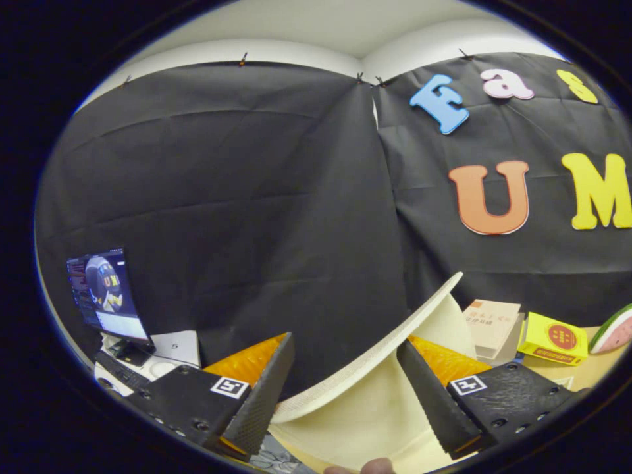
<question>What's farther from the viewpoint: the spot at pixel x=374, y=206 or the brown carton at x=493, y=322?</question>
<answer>the spot at pixel x=374, y=206</answer>
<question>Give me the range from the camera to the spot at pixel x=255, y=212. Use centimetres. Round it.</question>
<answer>~76 centimetres</answer>
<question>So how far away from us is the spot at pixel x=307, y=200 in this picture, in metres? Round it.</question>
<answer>~0.82 metres</answer>
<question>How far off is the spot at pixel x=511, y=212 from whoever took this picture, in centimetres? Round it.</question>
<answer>~52 centimetres</answer>
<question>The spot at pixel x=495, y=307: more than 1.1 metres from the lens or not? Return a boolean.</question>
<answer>false</answer>
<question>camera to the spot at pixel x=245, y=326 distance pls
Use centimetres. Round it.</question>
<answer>~76 centimetres</answer>
